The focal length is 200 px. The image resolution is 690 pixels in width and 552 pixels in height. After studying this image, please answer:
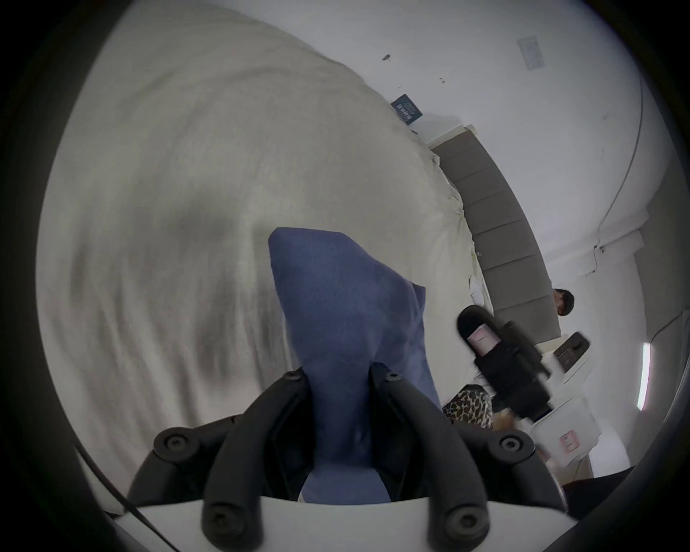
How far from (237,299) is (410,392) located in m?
0.116

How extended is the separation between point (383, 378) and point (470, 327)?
0.388 ft

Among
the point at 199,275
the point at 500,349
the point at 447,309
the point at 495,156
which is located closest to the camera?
the point at 199,275

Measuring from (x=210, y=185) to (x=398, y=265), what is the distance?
254mm

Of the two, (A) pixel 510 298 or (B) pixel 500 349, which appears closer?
(B) pixel 500 349

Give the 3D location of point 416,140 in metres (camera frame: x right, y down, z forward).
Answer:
(0.321, -0.617, 0.756)

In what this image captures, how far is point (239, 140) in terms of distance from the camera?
0.480 ft

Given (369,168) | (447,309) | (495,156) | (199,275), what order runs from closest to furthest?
(199,275) → (369,168) → (447,309) → (495,156)

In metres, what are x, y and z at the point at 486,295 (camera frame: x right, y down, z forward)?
(0.528, 0.071, 0.645)

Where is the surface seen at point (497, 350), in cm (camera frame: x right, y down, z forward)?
(12.9, 6.3, 13.5)

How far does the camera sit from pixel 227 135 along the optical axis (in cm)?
13.7

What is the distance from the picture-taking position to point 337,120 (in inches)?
11.32

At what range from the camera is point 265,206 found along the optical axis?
157 millimetres

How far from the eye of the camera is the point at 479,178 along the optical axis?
0.757m

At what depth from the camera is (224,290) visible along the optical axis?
118 millimetres

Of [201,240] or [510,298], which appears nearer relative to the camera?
[201,240]

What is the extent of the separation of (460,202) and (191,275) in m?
0.947

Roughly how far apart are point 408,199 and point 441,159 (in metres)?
0.817

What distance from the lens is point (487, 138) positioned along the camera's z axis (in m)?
0.941

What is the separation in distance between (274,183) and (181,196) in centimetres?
8.5

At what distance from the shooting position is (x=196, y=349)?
95mm

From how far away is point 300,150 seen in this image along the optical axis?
0.203m

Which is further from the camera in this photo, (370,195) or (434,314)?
(434,314)
